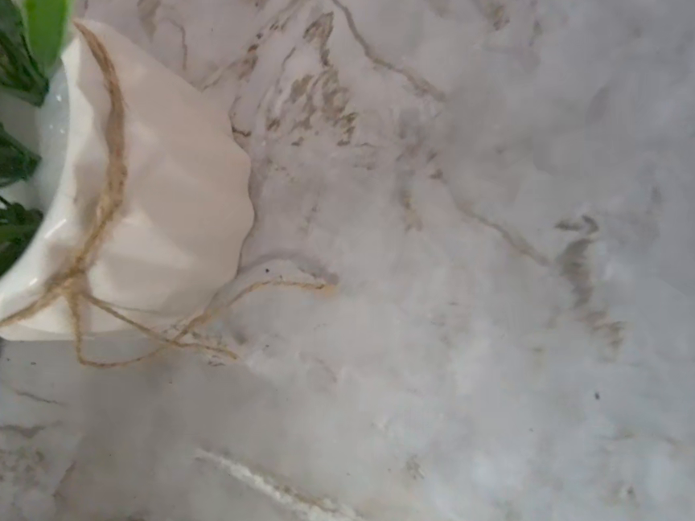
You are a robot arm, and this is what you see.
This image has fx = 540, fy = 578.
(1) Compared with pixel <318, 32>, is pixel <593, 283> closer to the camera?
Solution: yes
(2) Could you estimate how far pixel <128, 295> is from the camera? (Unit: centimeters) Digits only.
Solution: 14
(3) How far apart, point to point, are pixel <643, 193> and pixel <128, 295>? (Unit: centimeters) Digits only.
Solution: 14
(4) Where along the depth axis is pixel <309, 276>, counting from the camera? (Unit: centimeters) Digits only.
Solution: 18
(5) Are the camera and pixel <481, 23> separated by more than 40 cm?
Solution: no
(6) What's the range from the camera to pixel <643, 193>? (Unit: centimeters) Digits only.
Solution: 16
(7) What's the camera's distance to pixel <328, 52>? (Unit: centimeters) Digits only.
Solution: 18
